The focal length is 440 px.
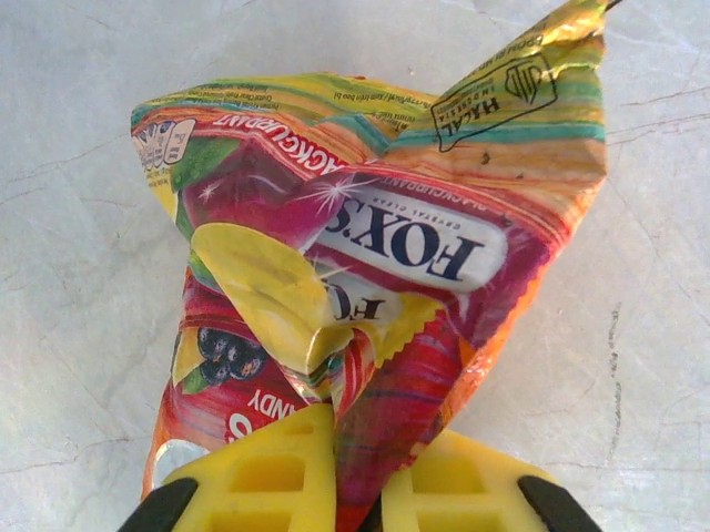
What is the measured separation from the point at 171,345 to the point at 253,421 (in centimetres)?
7.4

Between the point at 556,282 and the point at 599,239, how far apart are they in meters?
0.015

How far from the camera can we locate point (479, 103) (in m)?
0.071

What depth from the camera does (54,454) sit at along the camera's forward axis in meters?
0.202

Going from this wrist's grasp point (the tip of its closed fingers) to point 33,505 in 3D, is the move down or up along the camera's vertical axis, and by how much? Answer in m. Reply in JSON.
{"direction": "down", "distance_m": 0.083}

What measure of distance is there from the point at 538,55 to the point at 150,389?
174 mm

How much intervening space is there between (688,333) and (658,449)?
3.4 centimetres

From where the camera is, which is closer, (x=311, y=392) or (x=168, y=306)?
(x=311, y=392)

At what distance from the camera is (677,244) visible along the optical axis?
109 millimetres

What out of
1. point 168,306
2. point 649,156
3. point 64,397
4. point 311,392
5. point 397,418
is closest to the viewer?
point 397,418

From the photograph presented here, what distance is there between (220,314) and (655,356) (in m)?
0.118

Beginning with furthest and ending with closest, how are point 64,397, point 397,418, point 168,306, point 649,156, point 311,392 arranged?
point 64,397, point 168,306, point 649,156, point 311,392, point 397,418

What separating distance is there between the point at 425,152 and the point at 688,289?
0.086m

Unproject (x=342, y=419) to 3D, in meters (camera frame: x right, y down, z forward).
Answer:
(-0.001, 0.024, 0.069)

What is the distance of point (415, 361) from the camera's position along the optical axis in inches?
2.37

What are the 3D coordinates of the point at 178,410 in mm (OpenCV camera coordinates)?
(-48, 40, 121)

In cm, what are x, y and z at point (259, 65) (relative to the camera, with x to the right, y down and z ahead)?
(-2.8, -6.3, 13.6)

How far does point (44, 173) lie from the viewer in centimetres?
17.2

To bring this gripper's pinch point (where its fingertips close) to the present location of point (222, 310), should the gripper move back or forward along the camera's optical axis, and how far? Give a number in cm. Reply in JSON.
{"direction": "forward", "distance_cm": 2.9}

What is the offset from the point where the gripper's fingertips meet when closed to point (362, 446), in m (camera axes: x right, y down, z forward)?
(0.000, -0.009, -0.028)

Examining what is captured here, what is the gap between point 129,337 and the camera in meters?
0.173

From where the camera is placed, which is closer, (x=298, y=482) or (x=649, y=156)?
(x=298, y=482)

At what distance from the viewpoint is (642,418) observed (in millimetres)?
118

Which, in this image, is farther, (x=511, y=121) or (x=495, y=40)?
(x=495, y=40)

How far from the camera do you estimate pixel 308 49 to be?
0.425 feet

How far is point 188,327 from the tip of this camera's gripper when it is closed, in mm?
61

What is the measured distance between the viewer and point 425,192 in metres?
0.066
